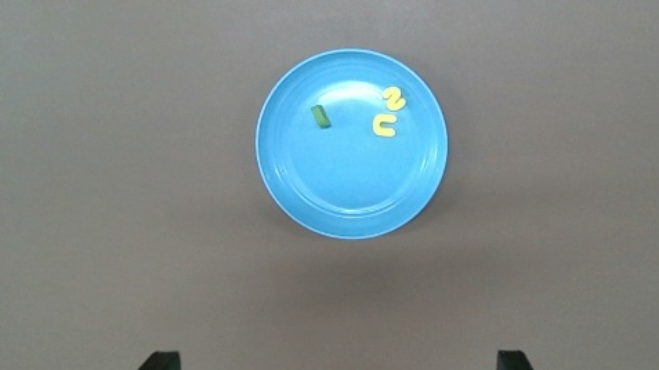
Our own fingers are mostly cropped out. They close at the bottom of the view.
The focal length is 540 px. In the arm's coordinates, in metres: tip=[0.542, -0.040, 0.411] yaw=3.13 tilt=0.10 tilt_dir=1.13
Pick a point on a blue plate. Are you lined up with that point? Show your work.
Blue plate: at (352, 171)
Spot straight below the gripper: (381, 150)
Gap right in the picture ≈ -0.030 m
Gap up in the picture ≈ -0.022 m
Picture right, in the arm's axes = (cos(yaw), sin(yaw)) = (cos(3.13), sin(3.13)) = (-1.000, 0.012)
Picture up, in the arm's axes = (-sin(yaw), cos(yaw)) = (-0.012, -1.000)
Move = gap right × picture right + gap up × picture up = -0.030 × (-1.000, 0.012) + (-0.022) × (-0.012, -1.000) = (0.030, 0.022) m
New position = tip + move = (0.542, -0.040) + (0.030, 0.022) = (0.572, -0.018) m
Length of the move = √(0.030² + 0.022²) = 0.037 m
Lined up (within 0.02 m)? 0.037 ≥ 0.02, so no
